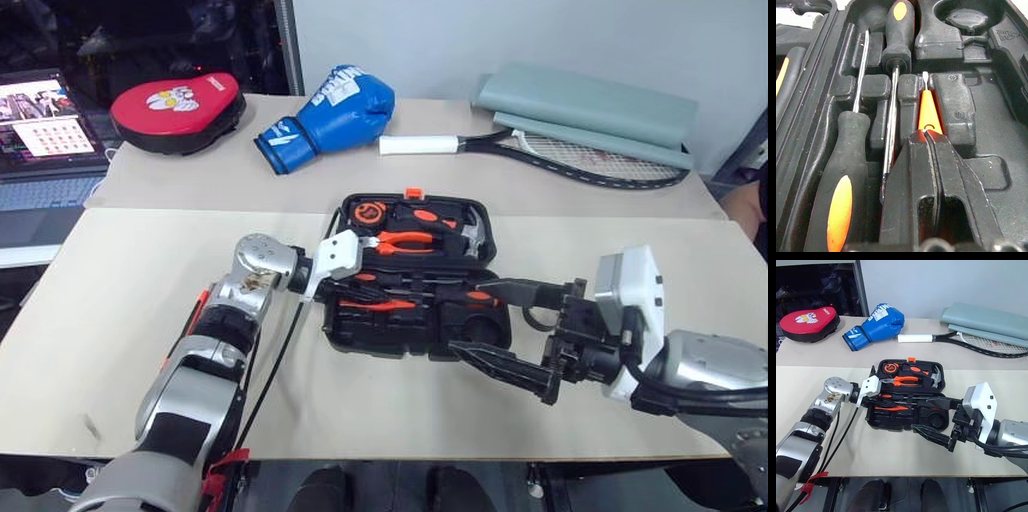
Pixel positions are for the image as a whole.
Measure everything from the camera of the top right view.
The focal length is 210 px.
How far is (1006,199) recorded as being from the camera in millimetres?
94

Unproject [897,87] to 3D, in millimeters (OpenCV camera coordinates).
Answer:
(-3, -24, 127)

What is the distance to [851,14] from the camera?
175 mm

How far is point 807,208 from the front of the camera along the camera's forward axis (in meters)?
0.091

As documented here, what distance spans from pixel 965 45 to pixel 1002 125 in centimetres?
7.0

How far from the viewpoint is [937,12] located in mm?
178

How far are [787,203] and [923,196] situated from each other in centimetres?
5.9

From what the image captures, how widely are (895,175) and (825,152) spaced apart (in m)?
0.038

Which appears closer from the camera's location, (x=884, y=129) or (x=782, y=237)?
(x=782, y=237)

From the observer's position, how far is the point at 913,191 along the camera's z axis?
6.9cm

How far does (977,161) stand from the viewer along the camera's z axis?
108 millimetres

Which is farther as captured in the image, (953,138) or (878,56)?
(878,56)

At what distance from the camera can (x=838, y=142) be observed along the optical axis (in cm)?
10.3

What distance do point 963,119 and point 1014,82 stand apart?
1.97 inches

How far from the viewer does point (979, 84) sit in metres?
0.142

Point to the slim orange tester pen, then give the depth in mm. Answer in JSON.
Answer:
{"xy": [929, 112], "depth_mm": 112}

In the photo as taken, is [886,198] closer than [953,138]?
Yes

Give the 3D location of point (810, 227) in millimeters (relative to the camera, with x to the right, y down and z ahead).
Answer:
(-35, 39, 80)
